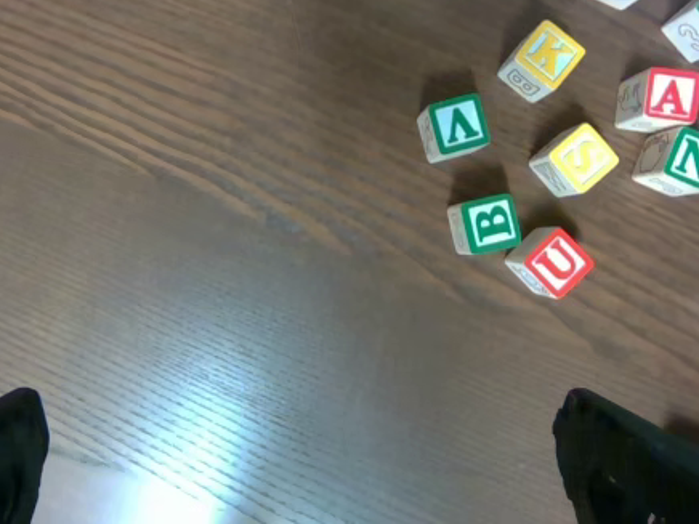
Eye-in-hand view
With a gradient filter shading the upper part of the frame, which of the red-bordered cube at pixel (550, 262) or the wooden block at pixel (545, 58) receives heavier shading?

The wooden block.

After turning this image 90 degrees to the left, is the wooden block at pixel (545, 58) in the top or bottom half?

Top.

